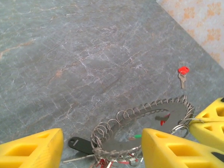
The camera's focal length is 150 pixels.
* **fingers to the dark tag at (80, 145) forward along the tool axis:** 9.4 centimeters.
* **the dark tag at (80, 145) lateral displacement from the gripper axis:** 3.4 centimeters left.
